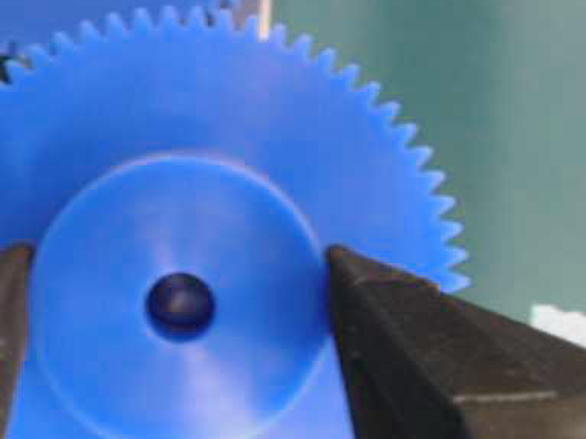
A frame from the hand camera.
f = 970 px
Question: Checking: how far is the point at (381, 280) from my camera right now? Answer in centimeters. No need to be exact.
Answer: 14 cm

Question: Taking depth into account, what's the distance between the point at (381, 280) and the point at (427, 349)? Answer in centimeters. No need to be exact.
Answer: 3 cm

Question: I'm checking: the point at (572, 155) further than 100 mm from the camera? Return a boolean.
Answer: true

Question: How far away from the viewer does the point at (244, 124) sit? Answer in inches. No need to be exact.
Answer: 6 in

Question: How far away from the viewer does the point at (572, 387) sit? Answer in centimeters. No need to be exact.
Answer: 9 cm

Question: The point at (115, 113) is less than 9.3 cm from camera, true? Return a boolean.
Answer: false

